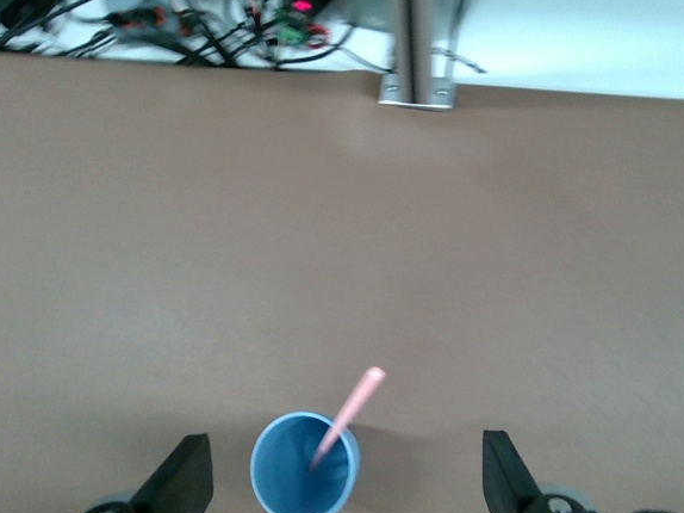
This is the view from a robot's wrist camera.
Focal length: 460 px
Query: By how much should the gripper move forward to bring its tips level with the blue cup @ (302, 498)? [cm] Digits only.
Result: 19.9
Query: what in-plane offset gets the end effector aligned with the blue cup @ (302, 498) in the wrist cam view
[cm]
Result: 5.0 left and 15.0 down
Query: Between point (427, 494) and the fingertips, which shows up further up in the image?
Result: the fingertips
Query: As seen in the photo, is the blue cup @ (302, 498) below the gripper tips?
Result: yes
